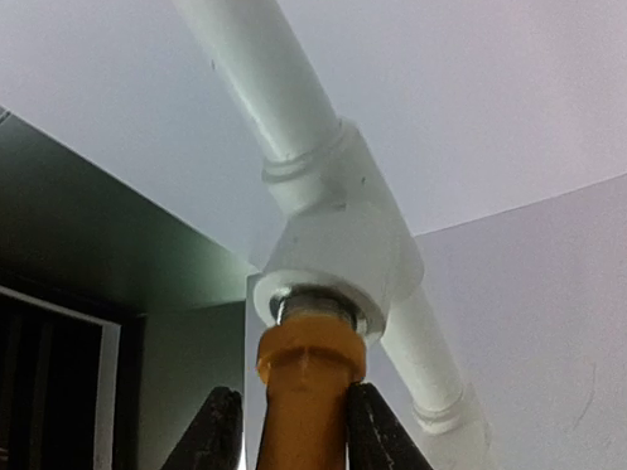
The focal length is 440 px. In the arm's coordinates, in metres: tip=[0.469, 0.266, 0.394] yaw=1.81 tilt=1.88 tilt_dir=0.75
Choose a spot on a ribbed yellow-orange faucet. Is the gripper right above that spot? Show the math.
Ribbed yellow-orange faucet: at (313, 354)
Going straight down, the gripper lands at: (341, 401)
Error right in the picture ≈ -0.006 m
Error up in the picture ≈ -0.011 m (as if seen from straight overhead; perspective puts the point's pixel above the landing spot)
Picture right, in the arm's axes = (cos(yaw), sin(yaw)) = (cos(1.81), sin(1.81)) = (-0.237, 0.972)
Picture up, in the arm's axes = (-sin(yaw), cos(yaw)) = (-0.972, -0.237)
Move = error right × picture right + error up × picture up = -0.006 × (-0.237, 0.972) + (-0.011) × (-0.972, -0.237) = (0.012, -0.003) m
Goal = tip + move = (0.469, 0.266) + (0.012, -0.003) = (0.481, 0.263) m
Length of the move = √(0.012² + (-0.003)²) = 0.012 m
Lined up (within 0.02 m)? 0.012 < 0.02, so yes
